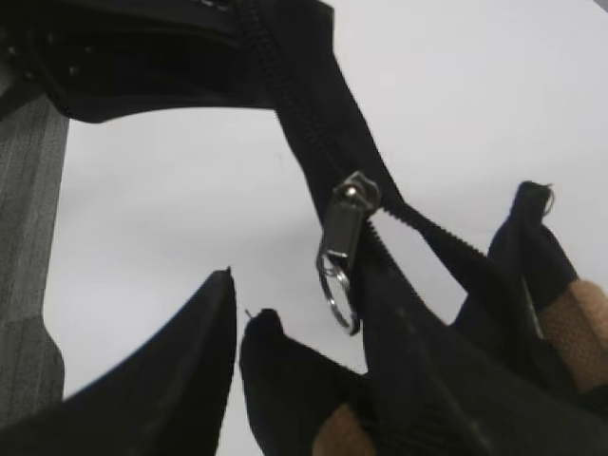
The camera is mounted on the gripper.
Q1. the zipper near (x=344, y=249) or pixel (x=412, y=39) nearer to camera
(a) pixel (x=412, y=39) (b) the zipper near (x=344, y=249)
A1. b

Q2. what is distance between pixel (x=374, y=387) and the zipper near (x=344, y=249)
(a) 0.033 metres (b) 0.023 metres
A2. a

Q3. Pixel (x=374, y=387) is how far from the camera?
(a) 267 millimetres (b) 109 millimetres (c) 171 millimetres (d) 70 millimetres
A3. b

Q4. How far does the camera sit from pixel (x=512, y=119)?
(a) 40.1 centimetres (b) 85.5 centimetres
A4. a

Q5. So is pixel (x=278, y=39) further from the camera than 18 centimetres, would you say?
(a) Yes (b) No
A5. b

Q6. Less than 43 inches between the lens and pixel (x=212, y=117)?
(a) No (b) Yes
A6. b

